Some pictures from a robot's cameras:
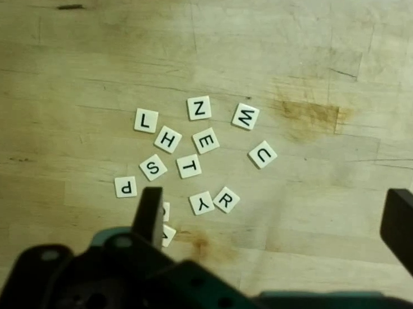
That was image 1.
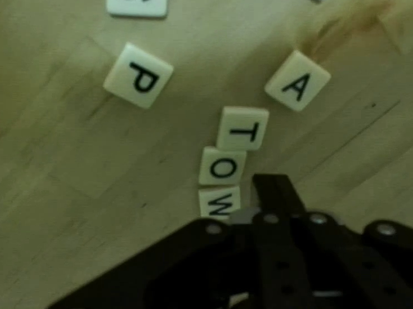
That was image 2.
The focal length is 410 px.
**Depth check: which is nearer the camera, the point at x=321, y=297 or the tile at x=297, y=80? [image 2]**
The point at x=321, y=297 is closer to the camera.

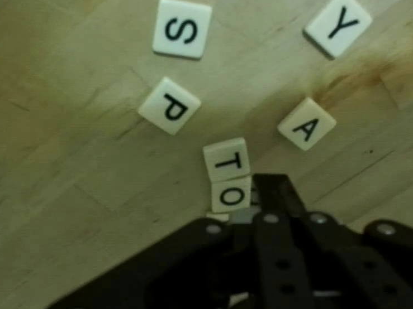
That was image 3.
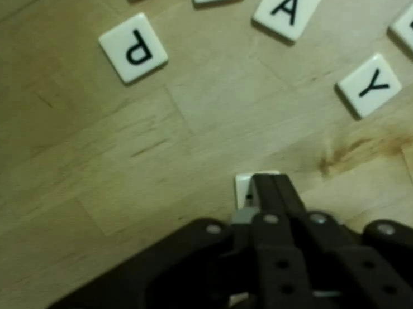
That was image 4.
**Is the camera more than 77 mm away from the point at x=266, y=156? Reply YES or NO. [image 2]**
YES

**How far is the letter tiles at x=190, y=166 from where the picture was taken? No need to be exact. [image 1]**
Estimated at 363 mm.

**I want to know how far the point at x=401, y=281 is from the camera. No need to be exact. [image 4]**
Its depth is about 92 mm.

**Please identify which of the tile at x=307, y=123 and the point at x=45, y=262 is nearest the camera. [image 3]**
The tile at x=307, y=123, it seems.

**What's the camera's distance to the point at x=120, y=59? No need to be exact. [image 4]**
146 mm or so.

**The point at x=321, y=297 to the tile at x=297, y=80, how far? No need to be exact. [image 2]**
It's about 85 mm.

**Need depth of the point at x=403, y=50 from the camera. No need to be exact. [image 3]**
I'd estimate 168 mm.

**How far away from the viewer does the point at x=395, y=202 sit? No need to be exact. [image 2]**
216 mm.

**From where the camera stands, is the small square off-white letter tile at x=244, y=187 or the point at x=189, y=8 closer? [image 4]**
It's the point at x=189, y=8.

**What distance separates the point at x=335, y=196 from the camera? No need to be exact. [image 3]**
Roughly 208 mm from the viewpoint.

